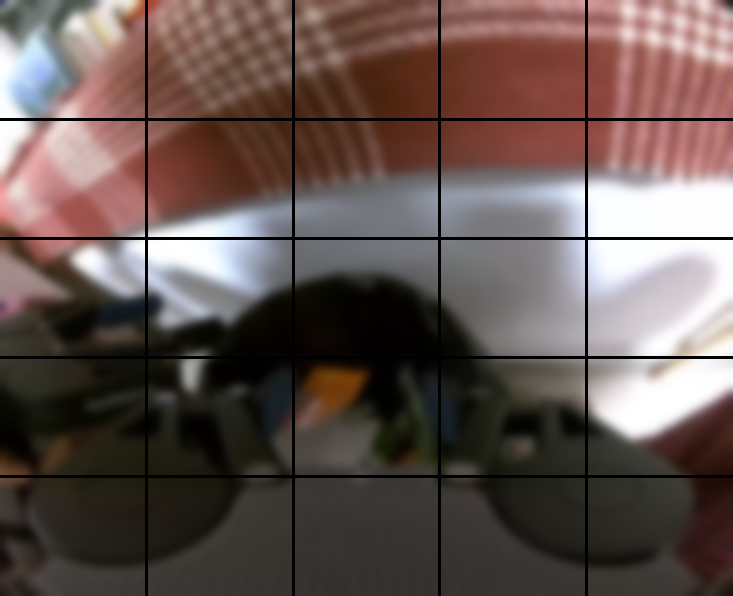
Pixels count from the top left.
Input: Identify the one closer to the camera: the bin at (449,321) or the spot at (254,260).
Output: The bin at (449,321).
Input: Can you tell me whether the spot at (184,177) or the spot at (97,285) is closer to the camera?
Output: The spot at (184,177).
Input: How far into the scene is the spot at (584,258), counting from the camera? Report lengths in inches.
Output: Roughly 10.5 inches.
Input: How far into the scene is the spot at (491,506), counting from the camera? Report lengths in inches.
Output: Roughly 1.9 inches.
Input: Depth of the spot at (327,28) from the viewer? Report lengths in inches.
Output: Roughly 4.2 inches.
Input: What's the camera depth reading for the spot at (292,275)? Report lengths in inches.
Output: Roughly 16.8 inches.
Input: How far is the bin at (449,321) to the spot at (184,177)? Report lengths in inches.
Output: Roughly 9.3 inches.
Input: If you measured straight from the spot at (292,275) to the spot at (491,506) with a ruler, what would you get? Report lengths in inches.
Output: Roughly 15.7 inches.
